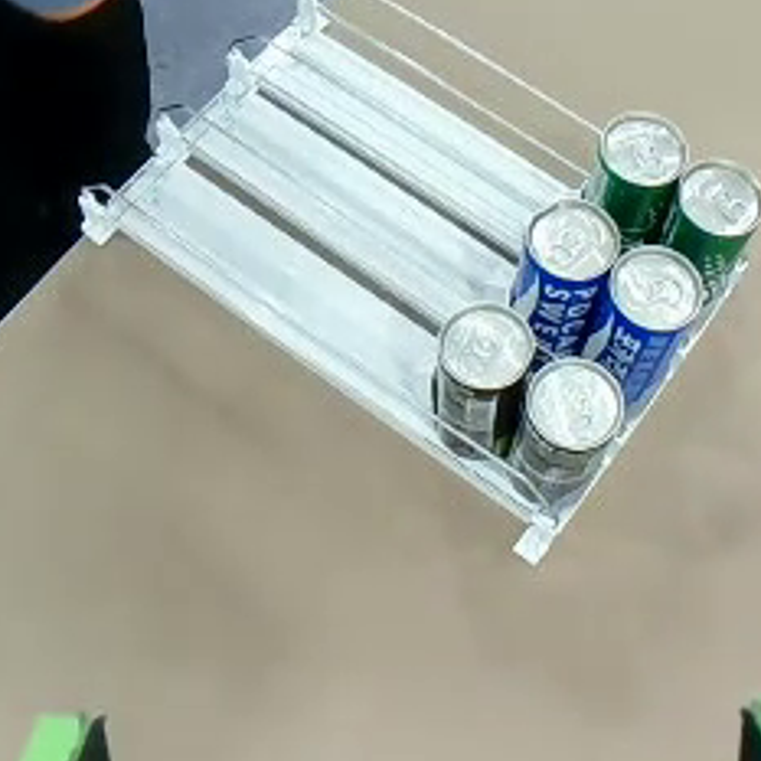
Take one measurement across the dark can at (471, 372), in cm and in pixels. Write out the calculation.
Actual size: about 4.5 cm
Edges: (440, 365), (522, 385)
Size in pixels = sqrt((522 - 440)^2 + (385 - 365)^2) = 84 px
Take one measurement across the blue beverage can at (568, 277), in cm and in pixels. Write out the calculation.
Actual size: about 4.4 cm
Edges: (524, 262), (601, 289)
Size in pixels = sqrt((601 - 524)^2 + (289 - 262)^2) = 82 px
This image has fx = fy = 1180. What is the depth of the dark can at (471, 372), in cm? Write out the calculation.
Depth = focal length * actual size / size in pixels = 1180 * 4.5 / 84 = 63.2 cm
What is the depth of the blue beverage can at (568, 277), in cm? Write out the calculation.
Depth = focal length * actual size / size in pixels = 1180 * 4.4 / 82 = 63.3 cm
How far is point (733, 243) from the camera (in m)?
0.648
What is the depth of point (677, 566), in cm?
70.9
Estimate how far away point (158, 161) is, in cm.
79.7
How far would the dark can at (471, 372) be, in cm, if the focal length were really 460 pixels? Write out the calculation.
Depth = focal length * actual size / size in pixels = 460 * 4.5 / 84 = 24.6 cm
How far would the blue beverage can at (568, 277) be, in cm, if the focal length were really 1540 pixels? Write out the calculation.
Depth = focal length * actual size / size in pixels = 1540 * 4.4 / 82 = 82.6 cm
